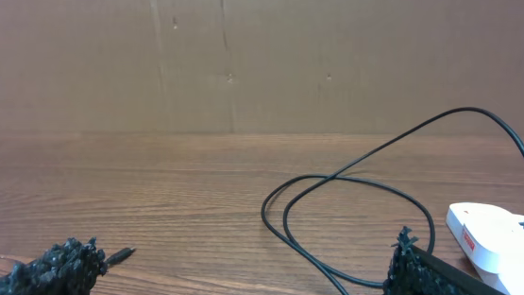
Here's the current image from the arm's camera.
Query: Along the gripper's axis, how far is the power strip ahead of the jaws?
[1] 12.5 cm
[2] 26.8 cm
Result: 1
Query: How far is the power strip displaced sideways from the gripper fingers?
[1] left by 21.9 cm
[2] right by 21.9 cm
Result: 2
